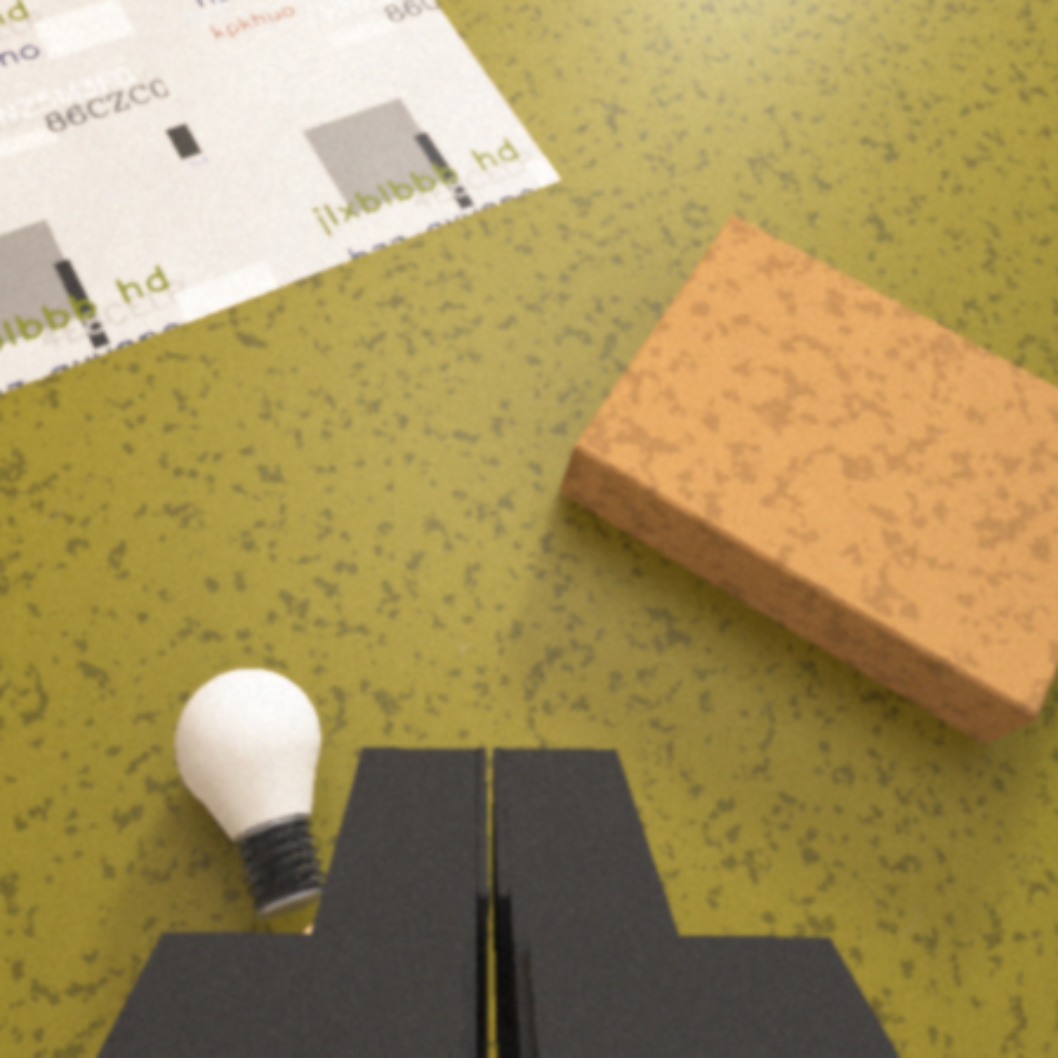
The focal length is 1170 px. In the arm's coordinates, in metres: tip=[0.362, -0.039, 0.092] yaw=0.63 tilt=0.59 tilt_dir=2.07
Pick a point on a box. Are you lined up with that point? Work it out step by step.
Box: at (863, 479)
Going straight down, the gripper lands at: (441, 905)
Error right in the image: about 0.083 m
Error up in the image: about 0.081 m
Image right, in the arm's axes = (cos(yaw), sin(yaw)) = (cos(0.63), sin(0.63)) = (0.808, 0.589)
Image up, in the arm's axes = (-sin(yaw), cos(yaw)) = (-0.589, 0.808)
Move = error right * image right + error up * image up = 0.083 * (0.808, 0.589) + 0.081 * (-0.589, 0.808) = (0.019, 0.114) m
New position = tip + move = (0.362, -0.039) + (0.019, 0.114) = (0.381, 0.075) m
Length of the move = sqrt(0.019^2 + 0.114^2) = 0.116 m
Lined up (within 0.02 m)? 0.116 >= 0.02, so no
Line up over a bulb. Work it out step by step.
Bulb: at (258, 781)
Going straight down, the gripper lands at: (441, 905)
Error right in the image: about -0.033 m
Error up in the image: about 0.017 m
Image right, in the arm's axes = (cos(yaw), sin(yaw)) = (cos(0.63), sin(0.63)) = (0.808, 0.589)
Image up, in the arm's axes = (-sin(yaw), cos(yaw)) = (-0.589, 0.808)
Move = error right * image right + error up * image up = -0.033 * (0.808, 0.589) + 0.017 * (-0.589, 0.808) = (-0.037, -0.006) m
New position = tip + move = (0.362, -0.039) + (-0.037, -0.006) = (0.325, -0.045) m
Length of the move = sqrt((-0.037)^2 + (-0.006)^2) = 0.037 m
Lined up already (within 0.02 m)? 0.037 >= 0.02, so no
